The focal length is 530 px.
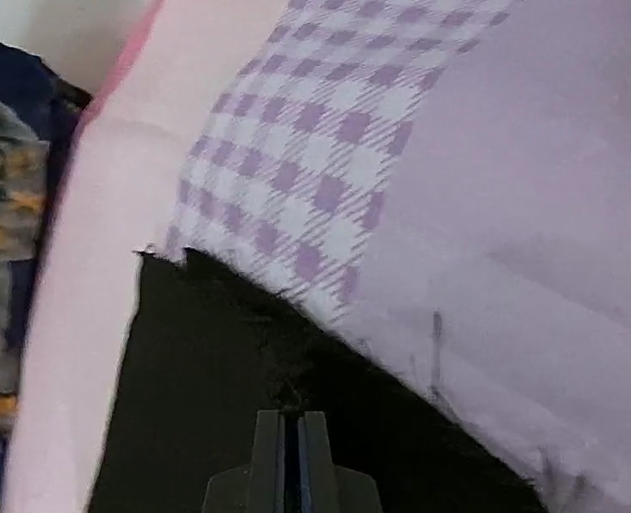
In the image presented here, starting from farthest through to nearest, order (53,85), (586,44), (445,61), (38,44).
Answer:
(38,44)
(53,85)
(445,61)
(586,44)

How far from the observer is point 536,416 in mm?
109

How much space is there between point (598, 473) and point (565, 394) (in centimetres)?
1.9

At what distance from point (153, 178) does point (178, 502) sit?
18.1 cm

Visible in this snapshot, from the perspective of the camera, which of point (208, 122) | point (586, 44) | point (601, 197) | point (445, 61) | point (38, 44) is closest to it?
point (601, 197)

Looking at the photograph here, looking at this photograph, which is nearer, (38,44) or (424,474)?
(424,474)

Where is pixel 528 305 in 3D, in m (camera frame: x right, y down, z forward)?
(0.050, 0.011, 0.117)

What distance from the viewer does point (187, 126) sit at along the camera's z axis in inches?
11.06

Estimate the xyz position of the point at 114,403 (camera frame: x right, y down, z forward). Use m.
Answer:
(-0.106, 0.077, 0.260)

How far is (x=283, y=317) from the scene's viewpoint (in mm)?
177

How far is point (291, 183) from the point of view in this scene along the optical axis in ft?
0.632

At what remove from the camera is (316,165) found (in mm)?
184

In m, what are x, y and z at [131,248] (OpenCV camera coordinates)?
(-0.108, -0.006, 0.299)

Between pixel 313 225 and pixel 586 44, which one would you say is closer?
pixel 586 44

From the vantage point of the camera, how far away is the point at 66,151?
0.455m

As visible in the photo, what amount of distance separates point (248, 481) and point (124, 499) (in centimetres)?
18.3

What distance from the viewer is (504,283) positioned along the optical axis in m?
0.124

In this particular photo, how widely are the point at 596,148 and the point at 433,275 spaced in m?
0.055

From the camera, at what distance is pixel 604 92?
12.3 cm

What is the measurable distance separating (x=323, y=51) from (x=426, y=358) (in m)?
0.141

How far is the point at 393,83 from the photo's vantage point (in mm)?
171

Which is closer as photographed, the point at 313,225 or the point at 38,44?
the point at 313,225

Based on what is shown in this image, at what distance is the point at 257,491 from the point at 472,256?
0.079m
